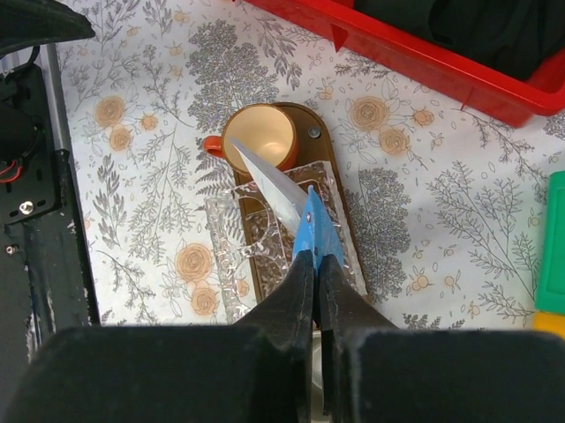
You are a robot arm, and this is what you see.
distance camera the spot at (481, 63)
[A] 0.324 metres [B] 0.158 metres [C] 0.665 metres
A
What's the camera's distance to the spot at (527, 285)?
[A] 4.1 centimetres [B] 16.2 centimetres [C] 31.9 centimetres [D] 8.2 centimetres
C
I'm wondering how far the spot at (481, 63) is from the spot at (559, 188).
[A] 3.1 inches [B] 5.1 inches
B
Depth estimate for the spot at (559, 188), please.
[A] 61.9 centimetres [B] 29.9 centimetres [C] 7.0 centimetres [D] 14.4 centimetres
B
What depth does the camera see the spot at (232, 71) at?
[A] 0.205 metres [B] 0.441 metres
B
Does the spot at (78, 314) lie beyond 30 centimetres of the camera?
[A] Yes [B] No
A
